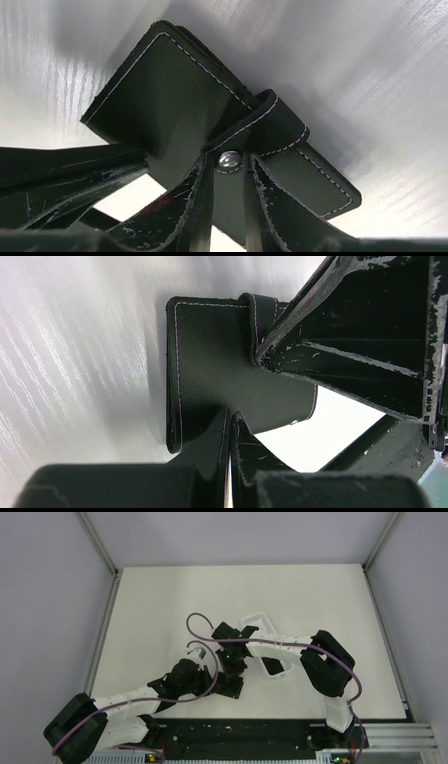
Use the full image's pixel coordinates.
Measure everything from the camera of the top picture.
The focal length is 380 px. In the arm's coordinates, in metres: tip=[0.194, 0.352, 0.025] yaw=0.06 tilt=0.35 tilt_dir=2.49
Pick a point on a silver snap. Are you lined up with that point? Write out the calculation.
Silver snap: at (230, 158)
Going straight down, the gripper lands at: (229, 158)
Gap right in the picture ≈ 0.001 m
Gap up in the picture ≈ 0.001 m
Picture right, in the arm's axes = (cos(yaw), sin(yaw)) = (cos(0.06), sin(0.06)) = (0.998, 0.060)
Picture up, in the arm's axes = (-sin(yaw), cos(yaw)) = (-0.060, 0.998)
Move = gap right · picture right + gap up · picture up = 0.001 · (0.998, 0.060) + 0.001 · (-0.060, 0.998) = (0.001, 0.001) m
Goal = tip + move = (0.194, 0.352) + (0.001, 0.001) = (0.195, 0.353) m
Length of the move = √(0.001² + 0.001²) = 0.001 m
Lined up (within 0.02 m)? 0.001 < 0.02, so yes
